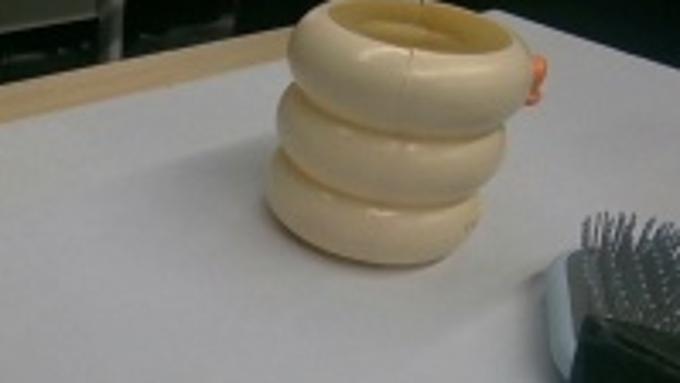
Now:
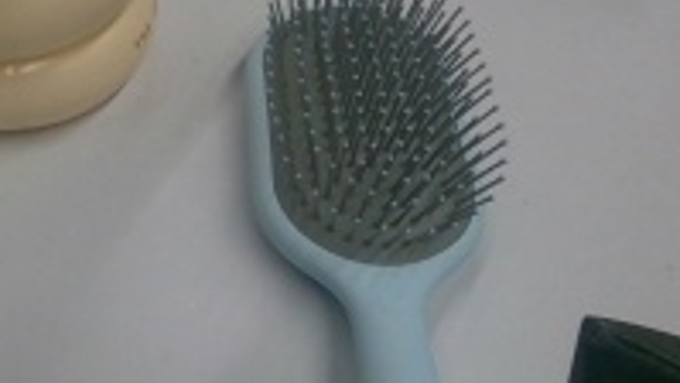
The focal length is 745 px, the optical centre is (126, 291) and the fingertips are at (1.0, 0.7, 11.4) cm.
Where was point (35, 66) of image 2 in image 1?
[392, 213]
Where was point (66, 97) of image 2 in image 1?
[405, 244]
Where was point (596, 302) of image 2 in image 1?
out of view
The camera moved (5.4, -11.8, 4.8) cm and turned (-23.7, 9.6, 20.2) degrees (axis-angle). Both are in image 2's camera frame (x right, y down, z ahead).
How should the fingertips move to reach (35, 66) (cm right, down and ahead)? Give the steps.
In image 1: (392, 213)
Lens distortion: small
Corrected for the turn = (392, 213) rotated by (23.7, -9.6, -20.2) degrees = (184, -198)
Disparity in y = -198 - 66 = -264 px
Pixels from centre = -198 - 291 = -489 px
Depth = (focal length · move down - pixels from centre · move ahead) / disparity = (745 · (-11.8) - (-489) · 4.8) / (-264) = (-8791 - (-2347.2)) / (-264) = -6443.8 / (-264) = 24.4 cm
Right of the camera = (x - centre x) · depth / focal length = (35 - 126) · 24.4 / 745 = -3.0 cm
Down from the camera = (y - centre y) · depth / focal length = (66 - 291) · 24.4 / 745 = -7.4 cm
Offset = (right, down, depth) - fingertips = (-3.0, -7.4, 24.4) - (1.0, 0.7, 11.4) = (-4.0, -8.1, 13.0) cm
Between the fingers? no
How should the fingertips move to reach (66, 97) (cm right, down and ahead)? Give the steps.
In image 1: (405, 244)
Lens distortion: small
Corrected for the turn = (405, 244) rotated by (23.7, -9.6, -20.2) degrees = (206, -163)
Disparity in y = -163 - 97 = -260 px
Pixels from centre = -163 - 291 = -454 px
Depth = (focal length · move down - pixels from centre · move ahead) / disparity = (745 · (-11.8) - (-454) · 4.8) / (-260) = (-8791 - (-2179.2)) / (-260) = -6611.8 / (-260) = 25.4 cm
Right of the camera = (x - centre x) · depth / focal length = (66 - 126) · 25.4 / 745 = -2.0 cm
Down from the camera = (y - centre y) · depth / focal length = (97 - 291) · 25.4 / 745 = -6.6 cm
Offset = (right, down, depth) - fingertips = (-2.0, -6.6, 25.4) - (1.0, 0.7, 11.4) = (-3.0, -7.3, 14.0) cm
Between the fingers? no
